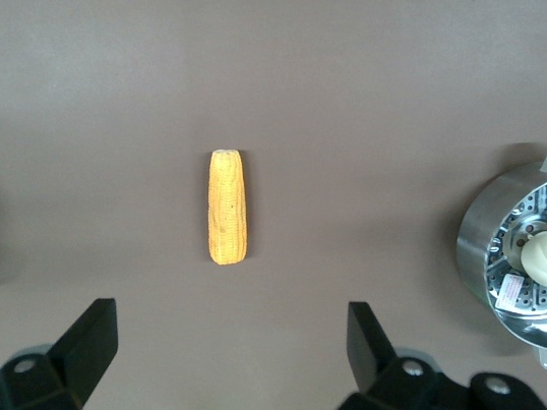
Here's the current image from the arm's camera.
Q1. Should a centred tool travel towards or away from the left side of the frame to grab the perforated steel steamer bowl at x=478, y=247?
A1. away from

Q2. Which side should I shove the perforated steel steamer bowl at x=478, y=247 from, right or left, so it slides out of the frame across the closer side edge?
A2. left

